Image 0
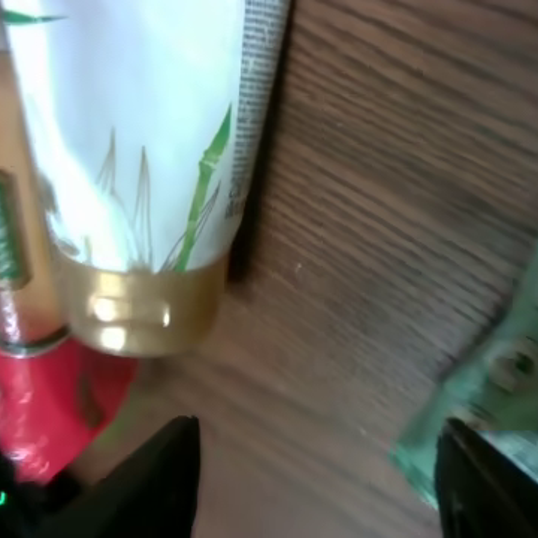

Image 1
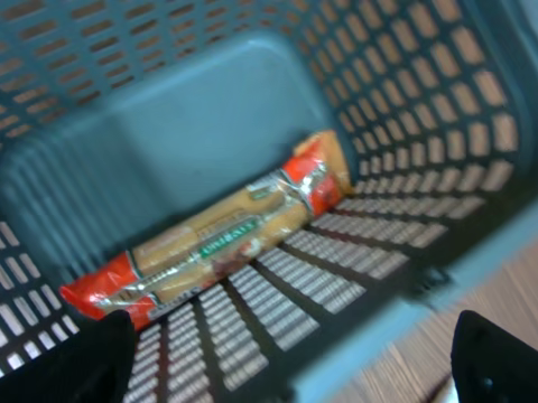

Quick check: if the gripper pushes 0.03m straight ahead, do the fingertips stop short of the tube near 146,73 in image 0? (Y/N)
Y

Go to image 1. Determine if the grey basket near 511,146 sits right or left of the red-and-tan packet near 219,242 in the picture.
right

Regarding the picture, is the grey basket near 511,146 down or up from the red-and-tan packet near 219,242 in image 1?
up

